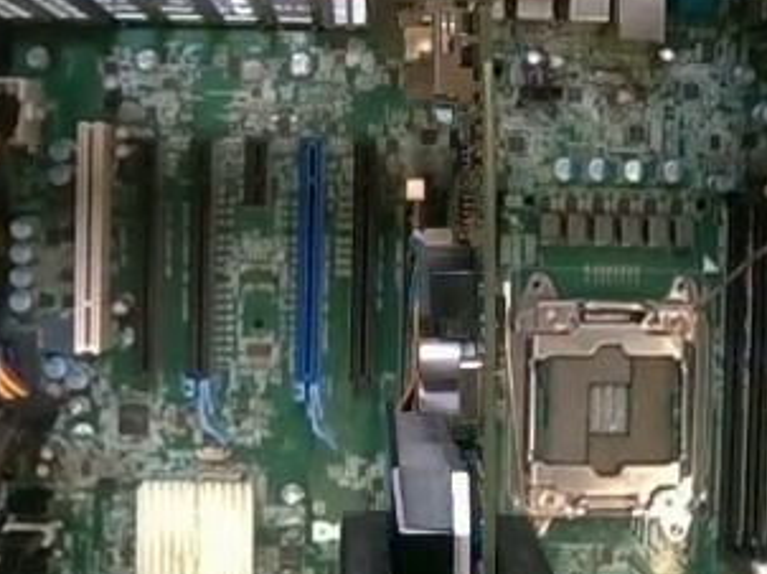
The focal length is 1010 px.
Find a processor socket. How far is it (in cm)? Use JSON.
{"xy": [610, 415], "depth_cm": 38.3}
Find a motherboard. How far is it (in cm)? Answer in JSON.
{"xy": [240, 214], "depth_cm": 38.2}
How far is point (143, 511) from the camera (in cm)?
37.8
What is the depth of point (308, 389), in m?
0.377
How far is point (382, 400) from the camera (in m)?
0.384
